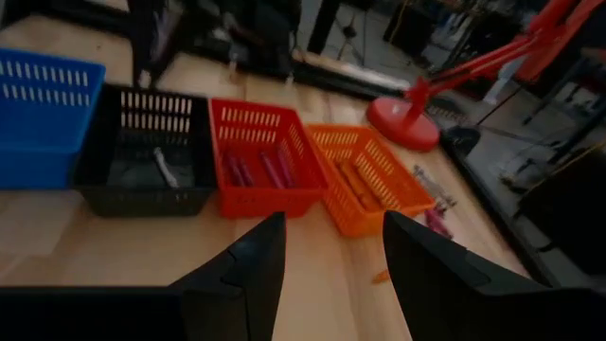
Question: With x increasing rightward, is the step dx from the image centre to the black tray at (146, 119) positive?
[a] no
[b] yes
Answer: [a] no

Question: If you kept only the pixel columns with index above width / 2, would the black tray at (146, 119) still be visible?
[a] yes
[b] no
Answer: [b] no

